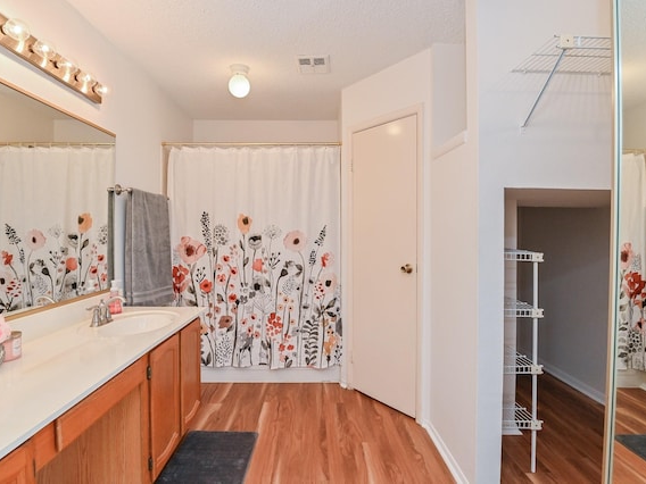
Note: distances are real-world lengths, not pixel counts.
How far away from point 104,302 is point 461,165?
2030 mm

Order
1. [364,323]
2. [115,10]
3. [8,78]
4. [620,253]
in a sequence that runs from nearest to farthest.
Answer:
[620,253] → [8,78] → [115,10] → [364,323]

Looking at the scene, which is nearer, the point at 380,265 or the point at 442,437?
the point at 442,437

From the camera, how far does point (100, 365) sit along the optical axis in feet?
4.00

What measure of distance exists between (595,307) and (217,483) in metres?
2.77

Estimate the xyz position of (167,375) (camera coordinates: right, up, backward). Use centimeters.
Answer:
(-78, -67, -164)

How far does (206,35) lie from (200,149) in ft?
3.29

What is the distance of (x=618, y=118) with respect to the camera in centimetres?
107

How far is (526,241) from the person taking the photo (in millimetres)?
3236

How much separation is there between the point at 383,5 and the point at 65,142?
5.90ft

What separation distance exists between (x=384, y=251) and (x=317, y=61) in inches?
56.7

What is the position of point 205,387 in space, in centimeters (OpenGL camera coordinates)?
(-100, -124, -279)

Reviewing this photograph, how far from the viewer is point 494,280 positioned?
155 centimetres

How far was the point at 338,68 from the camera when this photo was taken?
2434mm

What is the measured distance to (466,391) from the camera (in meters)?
1.67

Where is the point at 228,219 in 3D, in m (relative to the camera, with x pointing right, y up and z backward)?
(-0.82, 0.19, -2.83)

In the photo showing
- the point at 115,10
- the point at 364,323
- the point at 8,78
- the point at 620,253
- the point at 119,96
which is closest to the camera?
the point at 620,253

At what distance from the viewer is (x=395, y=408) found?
242cm

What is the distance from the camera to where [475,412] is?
1.57 meters

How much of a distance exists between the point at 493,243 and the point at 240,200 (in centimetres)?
201

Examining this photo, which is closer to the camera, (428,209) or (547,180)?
(547,180)

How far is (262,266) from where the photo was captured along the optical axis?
2.84 metres

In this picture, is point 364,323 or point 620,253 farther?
point 364,323
